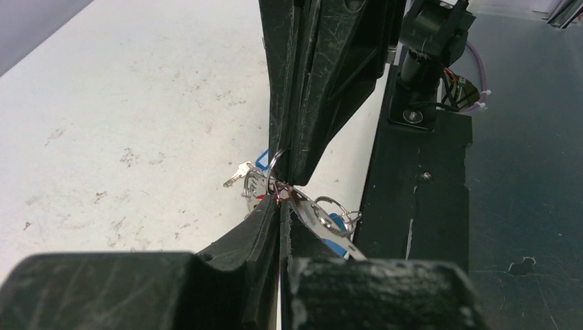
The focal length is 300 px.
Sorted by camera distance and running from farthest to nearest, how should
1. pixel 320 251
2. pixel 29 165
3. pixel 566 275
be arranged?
pixel 29 165 > pixel 566 275 > pixel 320 251

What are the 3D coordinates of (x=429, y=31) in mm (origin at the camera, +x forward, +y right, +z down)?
(388, 184, -181)

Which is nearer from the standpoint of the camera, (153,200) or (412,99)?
(153,200)

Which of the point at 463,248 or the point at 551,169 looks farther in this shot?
the point at 551,169

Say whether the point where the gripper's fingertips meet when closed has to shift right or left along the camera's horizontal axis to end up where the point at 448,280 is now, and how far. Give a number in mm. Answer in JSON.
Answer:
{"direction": "right", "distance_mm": 22}

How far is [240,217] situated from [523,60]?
574mm

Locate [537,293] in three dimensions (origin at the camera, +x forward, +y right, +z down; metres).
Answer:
(0.330, 0.279, 0.141)

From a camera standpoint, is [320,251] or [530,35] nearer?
[320,251]

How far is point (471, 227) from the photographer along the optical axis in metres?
0.373

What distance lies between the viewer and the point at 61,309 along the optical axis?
3.0 centimetres

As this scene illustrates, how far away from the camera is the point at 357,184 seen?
41.4 cm

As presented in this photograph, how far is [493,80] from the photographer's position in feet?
1.675

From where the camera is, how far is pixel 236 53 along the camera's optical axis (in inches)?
22.43

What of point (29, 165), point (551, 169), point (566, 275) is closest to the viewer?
point (566, 275)

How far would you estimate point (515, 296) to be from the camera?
0.329m

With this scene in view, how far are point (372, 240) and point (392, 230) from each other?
0.030 metres

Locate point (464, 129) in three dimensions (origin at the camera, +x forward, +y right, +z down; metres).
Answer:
(0.456, 0.269, -0.060)

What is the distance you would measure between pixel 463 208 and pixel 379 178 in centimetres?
11.2

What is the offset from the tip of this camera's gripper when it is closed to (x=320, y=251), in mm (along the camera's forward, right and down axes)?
(-69, 13, 6)

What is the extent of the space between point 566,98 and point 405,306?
645 mm

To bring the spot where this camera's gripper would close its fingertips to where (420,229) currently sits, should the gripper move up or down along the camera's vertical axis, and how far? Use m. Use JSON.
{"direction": "down", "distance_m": 0.060}

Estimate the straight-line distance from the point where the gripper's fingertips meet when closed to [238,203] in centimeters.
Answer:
26.3

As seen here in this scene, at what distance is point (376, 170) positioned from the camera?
0.423 meters

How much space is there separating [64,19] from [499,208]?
91.1 cm

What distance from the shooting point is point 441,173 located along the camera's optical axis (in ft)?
1.365

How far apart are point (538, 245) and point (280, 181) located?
0.387 m

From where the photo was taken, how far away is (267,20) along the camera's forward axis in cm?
12.6
